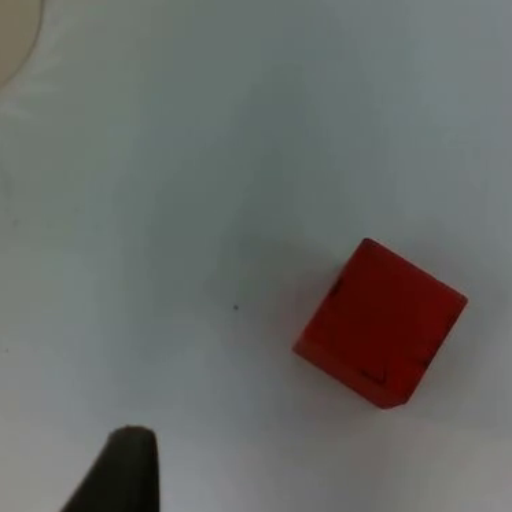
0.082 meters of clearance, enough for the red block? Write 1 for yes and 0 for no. 1
